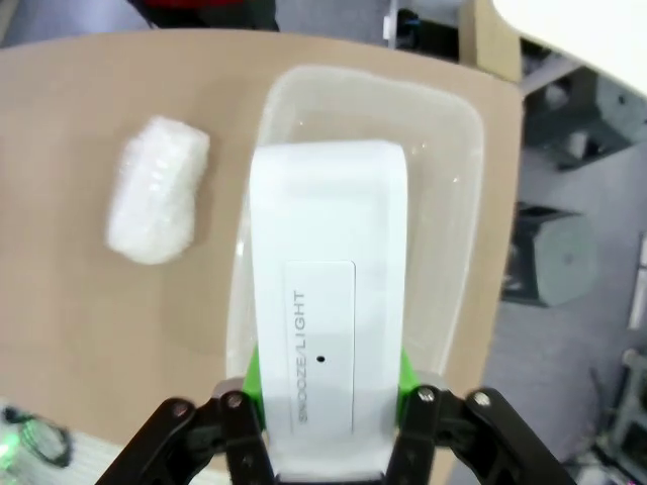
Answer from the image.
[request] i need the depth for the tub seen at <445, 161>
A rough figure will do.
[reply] Maybe 0.38 m.
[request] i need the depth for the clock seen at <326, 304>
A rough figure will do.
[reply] Maybe 0.10 m.
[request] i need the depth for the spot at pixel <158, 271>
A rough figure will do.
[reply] Maybe 0.42 m.
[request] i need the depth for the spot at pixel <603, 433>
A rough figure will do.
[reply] Maybe 1.48 m.
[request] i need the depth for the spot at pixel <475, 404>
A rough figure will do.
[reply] Maybe 0.10 m.
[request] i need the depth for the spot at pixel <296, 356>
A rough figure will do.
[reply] Maybe 0.10 m.
